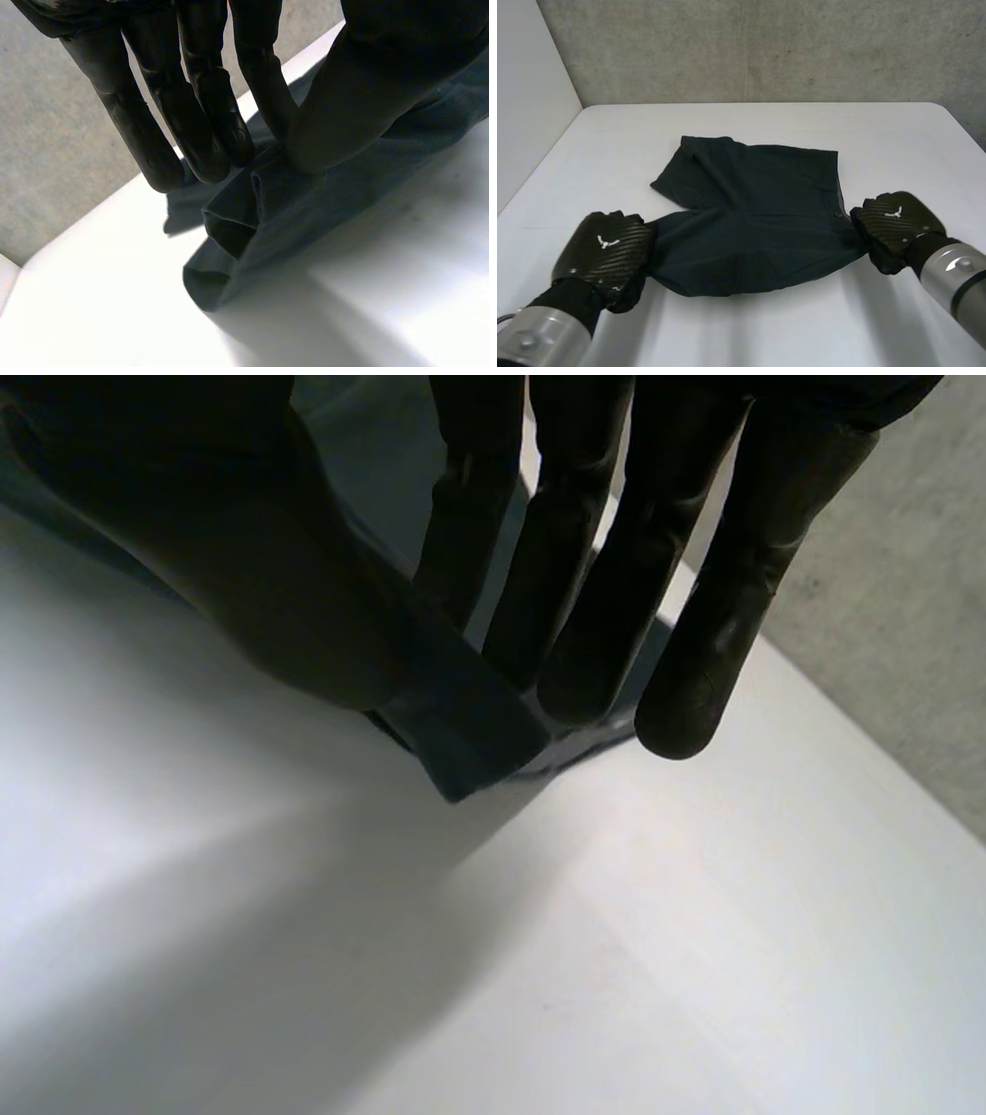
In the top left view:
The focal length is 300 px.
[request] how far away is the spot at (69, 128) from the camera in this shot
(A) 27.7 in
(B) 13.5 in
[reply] (A) 27.7 in
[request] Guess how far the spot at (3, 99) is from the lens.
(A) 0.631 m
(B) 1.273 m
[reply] (A) 0.631 m
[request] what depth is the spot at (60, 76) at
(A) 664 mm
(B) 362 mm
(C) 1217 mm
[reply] (A) 664 mm
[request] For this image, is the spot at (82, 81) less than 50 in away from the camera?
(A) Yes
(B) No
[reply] (A) Yes
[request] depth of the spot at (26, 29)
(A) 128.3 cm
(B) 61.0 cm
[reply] (B) 61.0 cm
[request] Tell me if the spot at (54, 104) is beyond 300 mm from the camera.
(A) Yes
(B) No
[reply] (A) Yes
